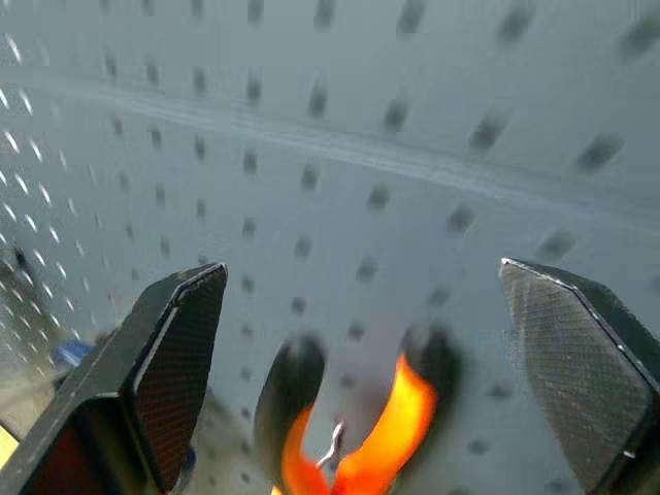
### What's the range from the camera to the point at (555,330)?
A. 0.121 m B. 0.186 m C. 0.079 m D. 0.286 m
C.

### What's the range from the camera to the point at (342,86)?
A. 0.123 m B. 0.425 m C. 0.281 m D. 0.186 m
A.

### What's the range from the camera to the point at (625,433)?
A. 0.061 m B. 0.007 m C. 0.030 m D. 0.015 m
A.

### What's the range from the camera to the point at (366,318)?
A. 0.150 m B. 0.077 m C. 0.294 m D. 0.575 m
A.

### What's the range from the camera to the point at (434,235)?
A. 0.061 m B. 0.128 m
B.

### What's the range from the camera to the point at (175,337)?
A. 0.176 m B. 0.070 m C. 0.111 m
B.

